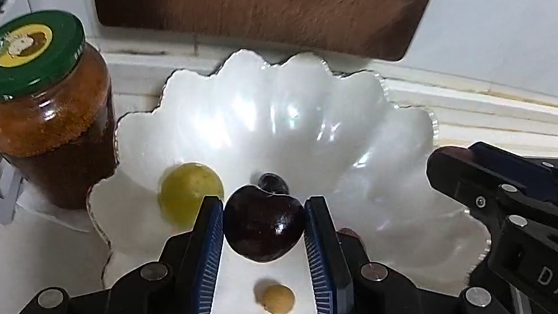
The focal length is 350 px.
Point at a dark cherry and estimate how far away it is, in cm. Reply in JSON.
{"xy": [265, 229], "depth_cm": 11.3}
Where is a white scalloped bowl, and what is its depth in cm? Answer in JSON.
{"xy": [398, 141], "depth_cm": 30.6}
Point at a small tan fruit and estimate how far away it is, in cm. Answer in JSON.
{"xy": [276, 298], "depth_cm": 21.7}
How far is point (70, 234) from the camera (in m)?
0.249
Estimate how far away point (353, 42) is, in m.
0.280
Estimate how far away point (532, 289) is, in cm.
6.8
